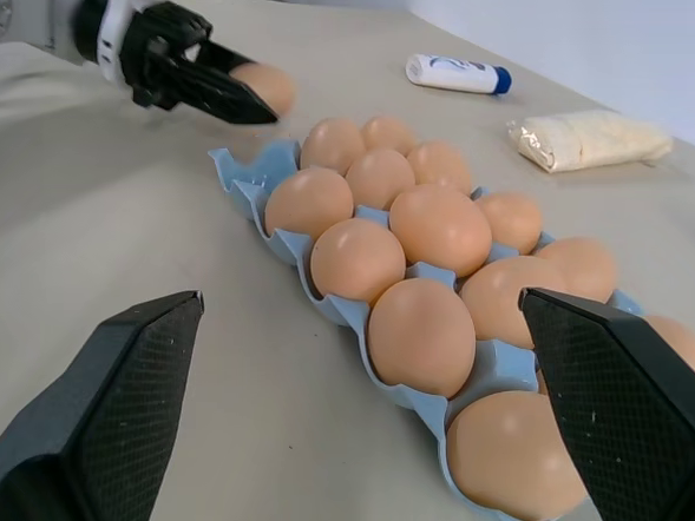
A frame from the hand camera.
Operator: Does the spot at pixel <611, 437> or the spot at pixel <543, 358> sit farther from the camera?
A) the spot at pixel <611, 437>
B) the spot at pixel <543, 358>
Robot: B)
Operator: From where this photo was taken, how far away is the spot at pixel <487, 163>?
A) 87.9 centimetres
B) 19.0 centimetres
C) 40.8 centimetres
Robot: C)
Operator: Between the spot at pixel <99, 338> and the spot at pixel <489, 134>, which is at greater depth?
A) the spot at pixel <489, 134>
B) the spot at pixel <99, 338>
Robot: A)
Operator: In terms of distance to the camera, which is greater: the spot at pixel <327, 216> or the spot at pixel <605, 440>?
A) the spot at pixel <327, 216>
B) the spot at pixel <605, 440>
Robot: A)
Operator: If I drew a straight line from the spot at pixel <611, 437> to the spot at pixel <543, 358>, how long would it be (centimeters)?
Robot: 2.5 centimetres
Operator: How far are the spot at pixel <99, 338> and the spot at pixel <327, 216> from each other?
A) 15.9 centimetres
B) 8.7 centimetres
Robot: A)
